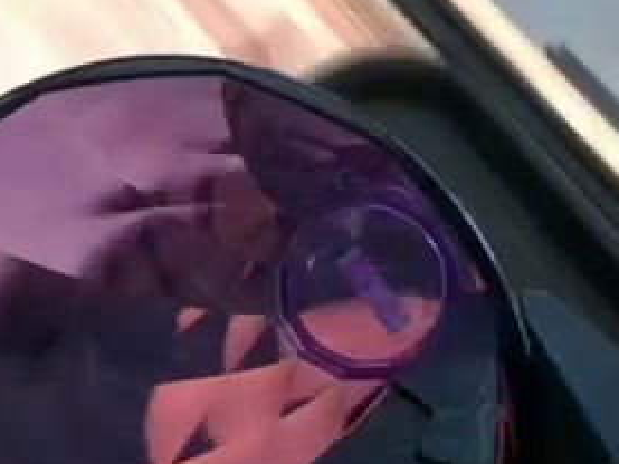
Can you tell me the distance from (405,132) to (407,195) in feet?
0.941

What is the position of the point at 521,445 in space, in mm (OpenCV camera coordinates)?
(26, 26, 87)

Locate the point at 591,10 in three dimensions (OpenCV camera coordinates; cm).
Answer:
(54.2, -43.0, 131.5)

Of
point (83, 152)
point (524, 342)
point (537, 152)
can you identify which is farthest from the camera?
point (537, 152)

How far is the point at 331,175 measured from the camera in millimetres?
119

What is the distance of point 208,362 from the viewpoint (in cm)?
12.7

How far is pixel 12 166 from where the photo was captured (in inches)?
4.80

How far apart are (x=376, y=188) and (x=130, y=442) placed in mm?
58

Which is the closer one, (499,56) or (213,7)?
(499,56)

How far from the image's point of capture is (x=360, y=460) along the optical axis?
61 millimetres

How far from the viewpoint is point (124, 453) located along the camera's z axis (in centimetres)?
12.7

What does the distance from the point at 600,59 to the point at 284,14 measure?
3.429 ft

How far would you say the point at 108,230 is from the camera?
0.422 feet

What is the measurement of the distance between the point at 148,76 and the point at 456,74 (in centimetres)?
28.2

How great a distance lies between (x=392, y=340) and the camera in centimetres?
11.8

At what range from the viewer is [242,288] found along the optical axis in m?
0.127

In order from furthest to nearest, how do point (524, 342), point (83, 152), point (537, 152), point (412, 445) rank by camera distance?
1. point (537, 152)
2. point (83, 152)
3. point (524, 342)
4. point (412, 445)

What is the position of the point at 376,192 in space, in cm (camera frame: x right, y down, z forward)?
(1.1, -0.6, 11.7)

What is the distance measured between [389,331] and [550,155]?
10.66 inches

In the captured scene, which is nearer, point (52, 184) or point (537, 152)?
point (52, 184)

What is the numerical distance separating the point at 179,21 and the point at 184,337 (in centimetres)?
33.7

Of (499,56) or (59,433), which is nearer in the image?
(59,433)

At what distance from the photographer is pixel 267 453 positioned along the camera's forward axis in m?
0.122
